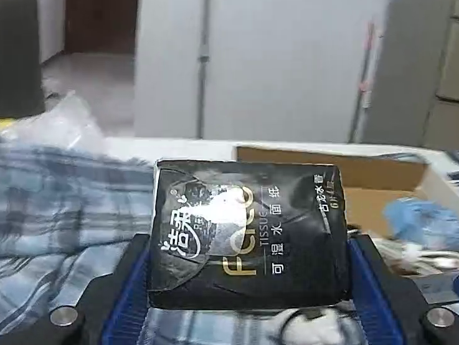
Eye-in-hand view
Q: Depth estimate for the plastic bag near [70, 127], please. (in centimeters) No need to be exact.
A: 37 cm
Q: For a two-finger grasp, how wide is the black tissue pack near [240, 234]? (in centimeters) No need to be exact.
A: 6 cm
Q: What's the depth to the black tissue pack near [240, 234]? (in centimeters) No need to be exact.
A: 11 cm
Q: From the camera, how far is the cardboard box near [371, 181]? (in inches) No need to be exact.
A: 17 in
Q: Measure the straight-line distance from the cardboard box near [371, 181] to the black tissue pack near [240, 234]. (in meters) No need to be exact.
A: 0.34 m
